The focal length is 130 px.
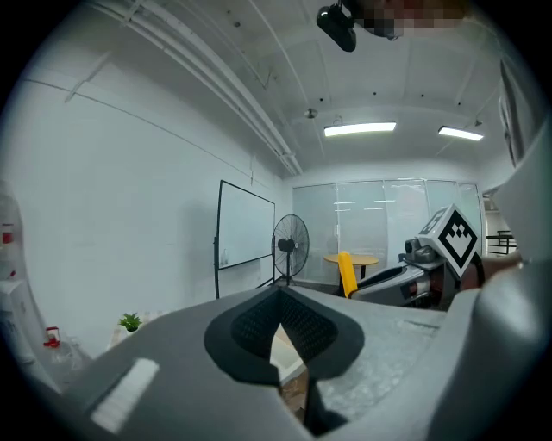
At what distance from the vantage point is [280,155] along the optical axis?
2.312 m

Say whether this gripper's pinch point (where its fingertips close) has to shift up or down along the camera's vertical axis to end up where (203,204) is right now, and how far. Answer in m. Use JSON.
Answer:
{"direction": "up", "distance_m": 0.245}

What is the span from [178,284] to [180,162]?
120.3 cm

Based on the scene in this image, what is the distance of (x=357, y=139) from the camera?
251.5 centimetres

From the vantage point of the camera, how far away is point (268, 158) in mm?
2726

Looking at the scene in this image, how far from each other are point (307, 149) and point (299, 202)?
144.3cm

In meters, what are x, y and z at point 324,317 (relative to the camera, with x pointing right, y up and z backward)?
(0.028, -0.056, -0.063)

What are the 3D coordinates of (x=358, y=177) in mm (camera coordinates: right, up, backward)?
(1804, 977, -2532)

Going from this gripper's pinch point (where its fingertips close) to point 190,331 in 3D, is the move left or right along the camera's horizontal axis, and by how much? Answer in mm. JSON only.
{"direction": "left", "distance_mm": 57}

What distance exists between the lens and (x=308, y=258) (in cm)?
288.5

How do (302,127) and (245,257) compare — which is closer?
(245,257)

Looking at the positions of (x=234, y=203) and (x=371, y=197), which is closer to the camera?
(x=234, y=203)

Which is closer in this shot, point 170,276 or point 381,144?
point 170,276

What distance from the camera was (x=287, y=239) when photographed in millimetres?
1646

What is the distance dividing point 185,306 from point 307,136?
375.6cm

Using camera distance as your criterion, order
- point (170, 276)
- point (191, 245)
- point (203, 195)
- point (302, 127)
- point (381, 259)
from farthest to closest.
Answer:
point (302, 127)
point (381, 259)
point (203, 195)
point (191, 245)
point (170, 276)

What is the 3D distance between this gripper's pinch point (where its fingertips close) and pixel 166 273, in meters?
1.343

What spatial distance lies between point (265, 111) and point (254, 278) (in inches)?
123.44

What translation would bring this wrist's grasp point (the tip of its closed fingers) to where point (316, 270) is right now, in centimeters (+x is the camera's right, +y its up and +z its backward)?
(89.8, -106.2, -266.3)

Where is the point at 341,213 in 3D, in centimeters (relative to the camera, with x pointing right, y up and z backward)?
(139.6, 18.7, -266.0)

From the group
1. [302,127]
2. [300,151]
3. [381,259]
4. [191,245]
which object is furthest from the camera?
[300,151]

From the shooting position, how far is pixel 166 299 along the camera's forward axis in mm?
868

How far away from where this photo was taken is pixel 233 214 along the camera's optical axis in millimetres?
1347

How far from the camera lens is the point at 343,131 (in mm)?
1676

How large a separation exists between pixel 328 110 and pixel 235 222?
2.760 metres

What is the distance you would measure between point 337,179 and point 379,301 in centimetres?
308.6

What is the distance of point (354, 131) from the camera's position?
1618 millimetres
